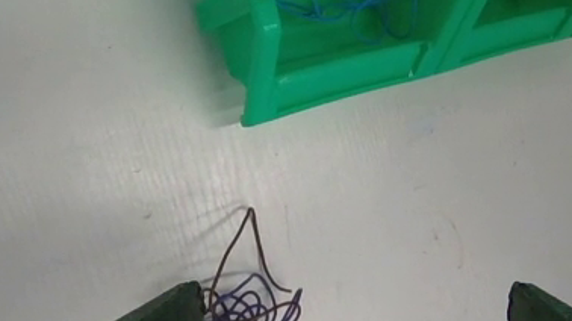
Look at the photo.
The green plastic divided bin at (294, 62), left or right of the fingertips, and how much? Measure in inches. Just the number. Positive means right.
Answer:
-1.3
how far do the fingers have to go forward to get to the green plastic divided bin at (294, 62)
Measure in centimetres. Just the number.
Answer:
17.2
